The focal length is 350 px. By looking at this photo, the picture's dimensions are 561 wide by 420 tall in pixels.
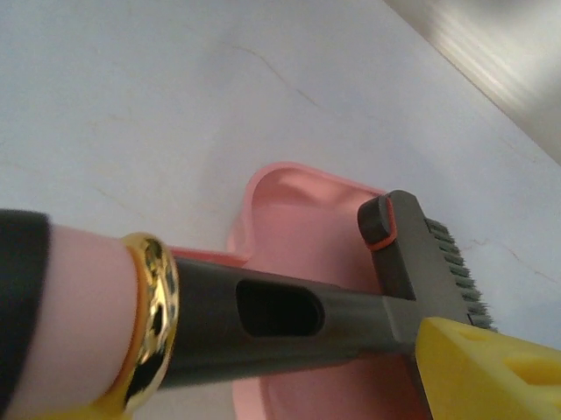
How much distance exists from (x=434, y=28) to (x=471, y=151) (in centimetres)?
21.1

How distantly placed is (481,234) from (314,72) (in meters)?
0.19

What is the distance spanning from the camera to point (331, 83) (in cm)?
28.6

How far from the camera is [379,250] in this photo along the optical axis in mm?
161

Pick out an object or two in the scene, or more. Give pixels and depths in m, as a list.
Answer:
- brush handle [280,315]: 0.075 m

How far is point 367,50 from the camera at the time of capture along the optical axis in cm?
35.1

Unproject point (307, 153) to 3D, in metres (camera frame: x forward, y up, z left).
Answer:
(0.226, 0.037, -0.019)

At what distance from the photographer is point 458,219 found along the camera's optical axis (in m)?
0.26

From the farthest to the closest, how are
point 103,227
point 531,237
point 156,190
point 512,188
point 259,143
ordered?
point 512,188, point 531,237, point 259,143, point 156,190, point 103,227

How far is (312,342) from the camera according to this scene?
7.6cm

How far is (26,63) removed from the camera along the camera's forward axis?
170mm

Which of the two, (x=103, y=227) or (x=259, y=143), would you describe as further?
(x=259, y=143)

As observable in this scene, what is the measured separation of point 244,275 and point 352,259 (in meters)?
0.13

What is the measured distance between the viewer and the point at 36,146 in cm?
15.1

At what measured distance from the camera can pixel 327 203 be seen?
0.20 metres

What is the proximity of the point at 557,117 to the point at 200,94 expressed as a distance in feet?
1.43

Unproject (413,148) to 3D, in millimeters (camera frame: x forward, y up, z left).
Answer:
(289, 52, -113)

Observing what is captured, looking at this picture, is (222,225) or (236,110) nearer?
(222,225)
